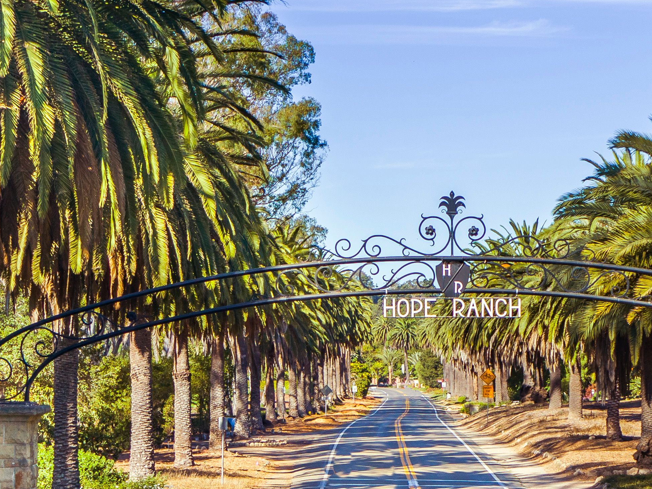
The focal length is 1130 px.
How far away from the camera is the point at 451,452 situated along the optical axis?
184 feet

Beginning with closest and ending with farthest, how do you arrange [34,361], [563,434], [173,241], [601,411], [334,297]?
[334,297], [173,241], [34,361], [563,434], [601,411]

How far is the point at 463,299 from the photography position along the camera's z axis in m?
17.2

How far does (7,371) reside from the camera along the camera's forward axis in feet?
110

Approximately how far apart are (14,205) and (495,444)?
47620 millimetres

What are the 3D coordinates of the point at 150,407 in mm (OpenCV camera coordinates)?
(-5251, 4942, 35114)

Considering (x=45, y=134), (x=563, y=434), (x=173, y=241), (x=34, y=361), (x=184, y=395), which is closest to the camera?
(x=45, y=134)

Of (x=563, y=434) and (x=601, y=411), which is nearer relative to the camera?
(x=563, y=434)

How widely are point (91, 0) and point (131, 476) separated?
20.0 meters

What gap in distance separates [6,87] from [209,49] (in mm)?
4342

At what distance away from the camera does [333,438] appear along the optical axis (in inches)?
2698

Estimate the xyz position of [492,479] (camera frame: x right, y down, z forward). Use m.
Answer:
(6.23, 8.78, 41.83)

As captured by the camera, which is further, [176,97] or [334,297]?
[176,97]

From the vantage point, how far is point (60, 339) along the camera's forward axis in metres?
22.9

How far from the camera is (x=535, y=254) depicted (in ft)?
208

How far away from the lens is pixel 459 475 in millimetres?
43524

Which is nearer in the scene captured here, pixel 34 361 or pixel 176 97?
pixel 176 97

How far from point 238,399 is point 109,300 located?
48.6m

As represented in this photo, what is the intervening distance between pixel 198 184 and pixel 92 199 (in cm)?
798

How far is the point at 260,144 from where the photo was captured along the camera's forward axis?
1259 inches

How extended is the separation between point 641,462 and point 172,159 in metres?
26.0

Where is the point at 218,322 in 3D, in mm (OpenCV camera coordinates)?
(-3015, 2224, 32925)

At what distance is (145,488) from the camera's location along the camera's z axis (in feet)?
95.9
